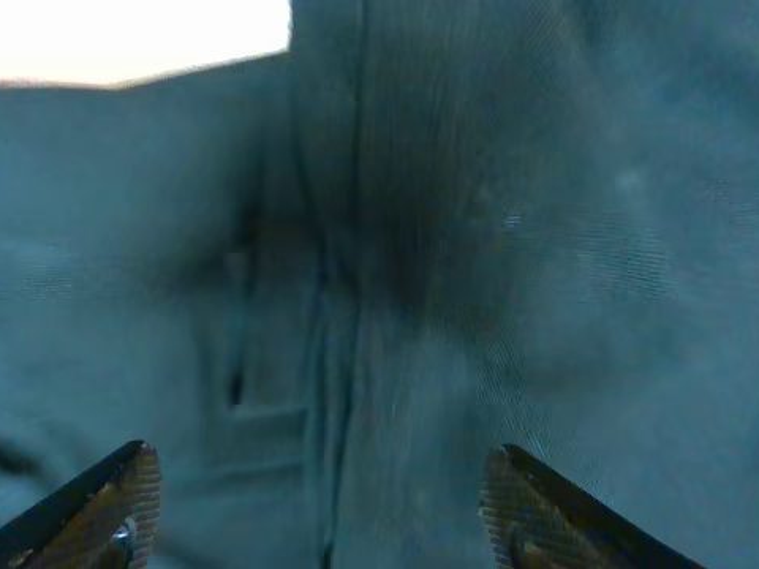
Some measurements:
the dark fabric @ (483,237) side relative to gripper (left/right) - Right.
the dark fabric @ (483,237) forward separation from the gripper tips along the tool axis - 6 cm.
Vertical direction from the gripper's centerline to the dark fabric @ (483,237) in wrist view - Up.
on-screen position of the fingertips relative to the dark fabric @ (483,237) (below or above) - Below.
